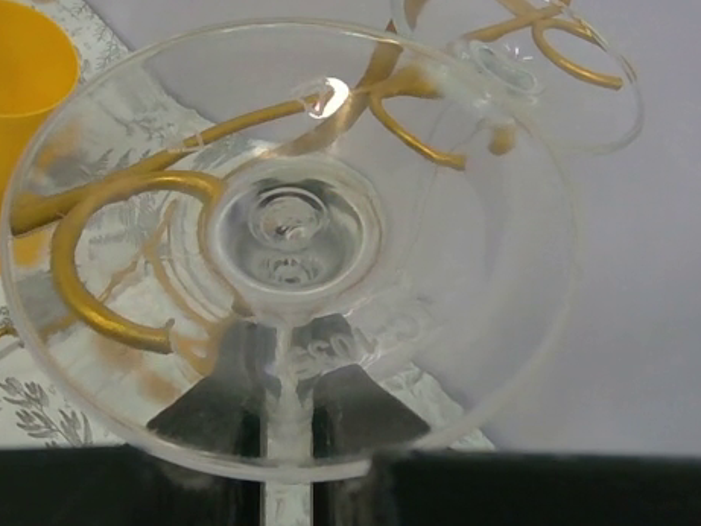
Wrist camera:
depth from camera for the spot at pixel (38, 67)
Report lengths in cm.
approx. 37 centimeters
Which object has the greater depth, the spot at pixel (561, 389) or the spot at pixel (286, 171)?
the spot at pixel (561, 389)
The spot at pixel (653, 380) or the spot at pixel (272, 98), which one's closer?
the spot at pixel (272, 98)
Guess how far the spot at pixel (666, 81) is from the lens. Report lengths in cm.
approx. 34 centimeters
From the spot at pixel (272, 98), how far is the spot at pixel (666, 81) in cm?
approx. 27 centimeters
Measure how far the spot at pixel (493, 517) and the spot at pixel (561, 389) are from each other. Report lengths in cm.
approx. 48 centimeters
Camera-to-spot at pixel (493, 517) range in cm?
approx. 3 centimeters
